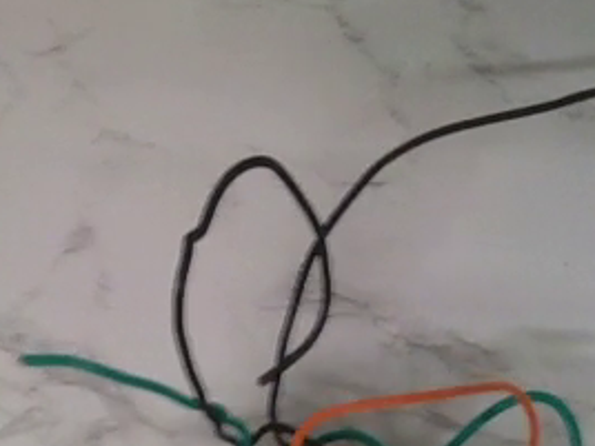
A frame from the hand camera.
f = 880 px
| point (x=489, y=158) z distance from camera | 27.0 cm. |
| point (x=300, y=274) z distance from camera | 28.3 cm. |
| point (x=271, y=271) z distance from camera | 28.7 cm. |
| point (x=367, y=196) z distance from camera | 28.0 cm. |
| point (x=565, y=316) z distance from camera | 25.8 cm. |
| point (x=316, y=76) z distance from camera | 28.9 cm. |
